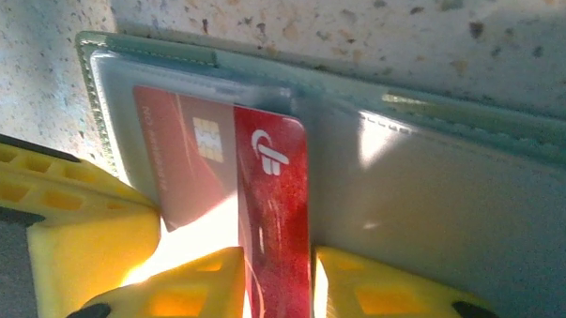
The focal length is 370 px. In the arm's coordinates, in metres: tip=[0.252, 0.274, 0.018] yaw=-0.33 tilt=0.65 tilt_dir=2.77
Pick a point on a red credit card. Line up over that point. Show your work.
Red credit card: at (272, 182)
Going straight down, the gripper lands at: (278, 264)
Error right in the picture: about 0.000 m
Error up in the picture: about 0.025 m
Picture right, in the arm's axes = (cos(yaw), sin(yaw)) = (cos(-0.33), sin(-0.33)) = (0.946, -0.324)
Picture up, in the arm's axes = (-sin(yaw), cos(yaw)) = (0.324, 0.946)
Move = error right * picture right + error up * picture up = 0.000 * (0.946, -0.324) + 0.025 * (0.324, 0.946) = (0.008, 0.024) m
Goal = tip + move = (0.252, 0.274) + (0.008, 0.024) = (0.260, 0.298) m
Distance to move = sqrt(0.008^2 + 0.024^2) = 0.025 m
Already lined up (within 0.02 m)? 0.025 >= 0.02, so no
